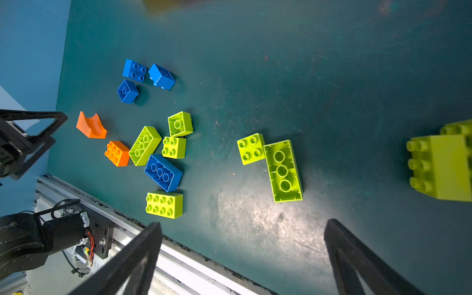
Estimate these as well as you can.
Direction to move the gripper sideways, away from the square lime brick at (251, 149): left.
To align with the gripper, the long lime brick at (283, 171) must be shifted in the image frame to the left.
